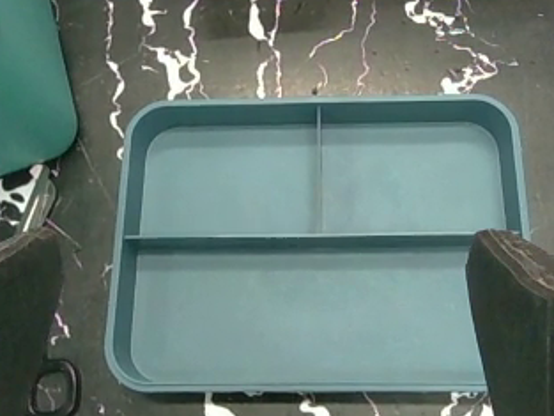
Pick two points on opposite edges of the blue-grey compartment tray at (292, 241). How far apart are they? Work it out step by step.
Actual size ~ 15.6 cm
Opposite edges: (314, 99), (316, 389)
Size in pixels = sqrt((316 - 314)**2 + (389 - 99)**2) = 290 px
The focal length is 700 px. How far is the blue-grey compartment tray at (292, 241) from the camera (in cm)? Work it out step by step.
Depth = focal length * actual size / size in pixels = 700 * 15.6 / 290 = 37.7 cm
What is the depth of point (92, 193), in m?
0.405
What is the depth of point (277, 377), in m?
0.364
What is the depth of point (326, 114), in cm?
40.0
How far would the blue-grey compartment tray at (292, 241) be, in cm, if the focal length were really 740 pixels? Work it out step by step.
Depth = focal length * actual size / size in pixels = 740 * 15.6 / 290 = 39.8 cm
